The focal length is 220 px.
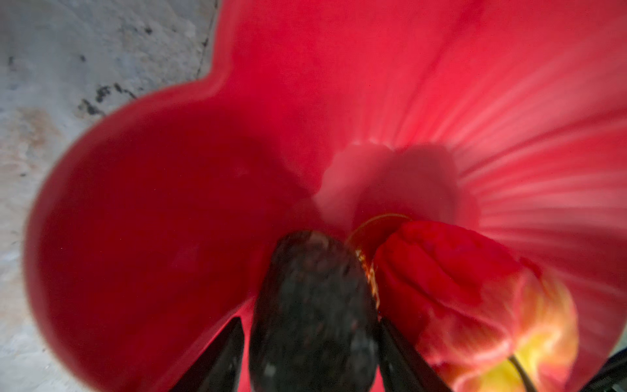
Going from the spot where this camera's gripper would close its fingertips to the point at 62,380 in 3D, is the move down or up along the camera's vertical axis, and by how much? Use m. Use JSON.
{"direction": "down", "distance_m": 0.034}

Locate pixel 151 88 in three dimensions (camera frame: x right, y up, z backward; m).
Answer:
(-0.061, 0.041, -0.085)

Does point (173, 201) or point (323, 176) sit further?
point (323, 176)

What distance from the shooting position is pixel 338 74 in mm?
70

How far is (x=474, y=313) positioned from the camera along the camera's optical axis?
0.073 m

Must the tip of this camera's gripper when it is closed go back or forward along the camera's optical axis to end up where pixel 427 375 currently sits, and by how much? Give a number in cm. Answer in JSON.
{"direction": "back", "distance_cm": 3.1}

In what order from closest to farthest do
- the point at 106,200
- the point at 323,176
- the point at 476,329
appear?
the point at 106,200, the point at 476,329, the point at 323,176

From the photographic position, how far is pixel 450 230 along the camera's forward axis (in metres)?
0.097

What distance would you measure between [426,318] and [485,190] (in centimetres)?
9.0

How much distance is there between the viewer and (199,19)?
82mm

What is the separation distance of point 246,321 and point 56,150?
0.331ft

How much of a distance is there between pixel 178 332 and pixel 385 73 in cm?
11.2

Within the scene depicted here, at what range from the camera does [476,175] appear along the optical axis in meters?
0.124

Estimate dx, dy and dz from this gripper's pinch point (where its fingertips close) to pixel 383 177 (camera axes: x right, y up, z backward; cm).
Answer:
(4.0, 6.2, -2.2)

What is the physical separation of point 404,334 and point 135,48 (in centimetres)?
14.1

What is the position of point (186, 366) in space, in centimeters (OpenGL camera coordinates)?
(-4.5, -5.6, -8.1)

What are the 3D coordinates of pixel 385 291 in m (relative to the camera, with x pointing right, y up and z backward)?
(0.034, -0.037, -0.096)

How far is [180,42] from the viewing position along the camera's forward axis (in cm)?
8.3

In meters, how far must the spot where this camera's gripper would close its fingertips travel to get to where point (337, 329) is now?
0.024

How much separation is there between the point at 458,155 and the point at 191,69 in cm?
13.4

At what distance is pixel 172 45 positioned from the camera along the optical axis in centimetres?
8.2

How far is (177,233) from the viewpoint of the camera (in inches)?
2.67

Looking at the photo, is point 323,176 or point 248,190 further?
point 323,176

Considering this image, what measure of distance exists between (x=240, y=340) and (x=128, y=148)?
2.97 inches

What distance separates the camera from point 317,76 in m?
0.067

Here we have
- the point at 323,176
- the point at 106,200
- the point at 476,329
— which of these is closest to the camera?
the point at 106,200
